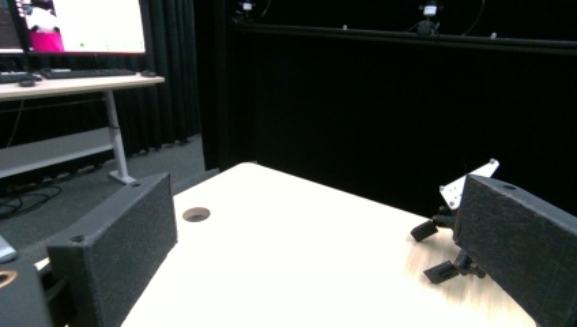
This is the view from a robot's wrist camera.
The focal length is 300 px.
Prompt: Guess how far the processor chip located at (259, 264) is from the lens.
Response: The camera can't see the processor chip from here.

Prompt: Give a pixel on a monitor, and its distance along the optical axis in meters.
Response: (78, 26), 1.63 m

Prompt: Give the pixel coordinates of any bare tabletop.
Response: (293, 251)

